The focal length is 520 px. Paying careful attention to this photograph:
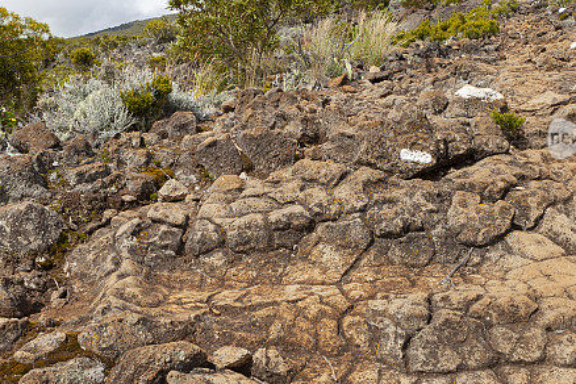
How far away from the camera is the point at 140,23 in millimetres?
71761

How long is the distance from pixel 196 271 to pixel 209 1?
785cm

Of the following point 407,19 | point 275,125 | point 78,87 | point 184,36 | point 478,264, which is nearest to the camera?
point 478,264

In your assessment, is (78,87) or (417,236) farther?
(78,87)

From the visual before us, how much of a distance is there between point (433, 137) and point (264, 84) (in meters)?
5.98

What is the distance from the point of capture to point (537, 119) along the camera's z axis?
6.73 m

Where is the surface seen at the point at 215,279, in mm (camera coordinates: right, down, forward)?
(-602, 716, 4475)

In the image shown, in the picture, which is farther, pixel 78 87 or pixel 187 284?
pixel 78 87

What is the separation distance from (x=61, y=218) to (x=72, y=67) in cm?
969

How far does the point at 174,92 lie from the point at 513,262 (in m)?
6.34

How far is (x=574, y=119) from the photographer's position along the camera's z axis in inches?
256

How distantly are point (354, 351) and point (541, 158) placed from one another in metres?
3.54

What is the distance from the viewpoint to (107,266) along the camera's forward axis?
15.5 ft

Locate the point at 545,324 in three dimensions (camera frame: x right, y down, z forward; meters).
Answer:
(1.72, 0.87, 3.49)

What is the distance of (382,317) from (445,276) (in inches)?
34.6

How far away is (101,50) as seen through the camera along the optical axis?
30537 millimetres

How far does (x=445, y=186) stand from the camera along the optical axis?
5063mm

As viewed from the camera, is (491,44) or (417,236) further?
(491,44)

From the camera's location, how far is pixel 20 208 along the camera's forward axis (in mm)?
5087

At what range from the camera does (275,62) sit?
1190cm

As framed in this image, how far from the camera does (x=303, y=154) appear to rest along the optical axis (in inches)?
240

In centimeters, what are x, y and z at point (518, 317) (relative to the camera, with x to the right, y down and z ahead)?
(157, 84, 356)

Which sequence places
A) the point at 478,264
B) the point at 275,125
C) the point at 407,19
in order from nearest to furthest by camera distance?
the point at 478,264 < the point at 275,125 < the point at 407,19
